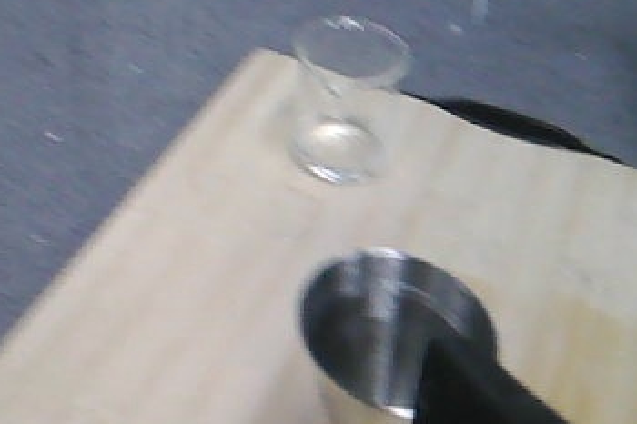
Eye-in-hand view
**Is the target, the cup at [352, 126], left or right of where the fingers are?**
Right.

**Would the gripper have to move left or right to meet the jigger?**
Right.

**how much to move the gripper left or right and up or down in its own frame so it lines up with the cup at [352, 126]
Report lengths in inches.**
Right: 3.3 inches, then down: 3.2 inches.

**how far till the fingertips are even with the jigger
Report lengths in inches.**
4.1 inches.

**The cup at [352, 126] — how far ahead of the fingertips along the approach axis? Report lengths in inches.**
13.0 inches.

